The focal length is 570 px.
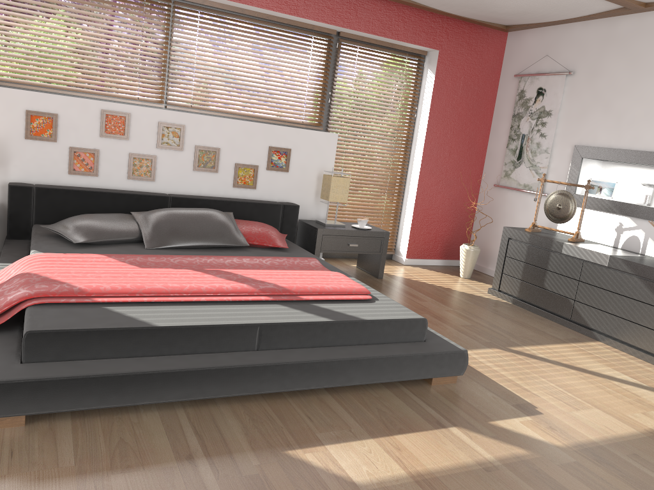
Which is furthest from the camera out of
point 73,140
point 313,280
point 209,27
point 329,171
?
point 329,171

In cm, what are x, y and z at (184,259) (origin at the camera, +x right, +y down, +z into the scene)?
(-83, 9, 332)

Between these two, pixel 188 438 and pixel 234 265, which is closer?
pixel 188 438

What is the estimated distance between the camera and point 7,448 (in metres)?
1.89

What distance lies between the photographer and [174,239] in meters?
3.70

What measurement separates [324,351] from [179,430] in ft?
2.46

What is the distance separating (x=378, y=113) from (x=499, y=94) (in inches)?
52.0

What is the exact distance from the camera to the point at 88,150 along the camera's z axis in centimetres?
413

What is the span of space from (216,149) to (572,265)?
2890mm

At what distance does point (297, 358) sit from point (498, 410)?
3.28 ft

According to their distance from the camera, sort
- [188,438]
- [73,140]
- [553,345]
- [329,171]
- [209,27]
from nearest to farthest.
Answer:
1. [188,438]
2. [553,345]
3. [73,140]
4. [209,27]
5. [329,171]

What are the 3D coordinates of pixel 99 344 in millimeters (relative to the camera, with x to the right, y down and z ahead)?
(-886, 390, 2211)

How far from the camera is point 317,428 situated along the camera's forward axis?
2288mm

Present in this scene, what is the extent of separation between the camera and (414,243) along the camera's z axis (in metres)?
5.75

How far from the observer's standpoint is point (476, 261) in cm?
598

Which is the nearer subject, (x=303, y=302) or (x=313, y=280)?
(x=303, y=302)

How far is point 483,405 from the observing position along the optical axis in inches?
107

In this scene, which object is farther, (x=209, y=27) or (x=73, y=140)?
(x=209, y=27)

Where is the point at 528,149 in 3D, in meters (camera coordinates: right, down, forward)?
(1.91, -0.91, 5.37)

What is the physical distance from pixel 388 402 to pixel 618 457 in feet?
3.22

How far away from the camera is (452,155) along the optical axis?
5.72 m

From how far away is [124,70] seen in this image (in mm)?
4439

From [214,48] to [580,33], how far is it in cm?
314
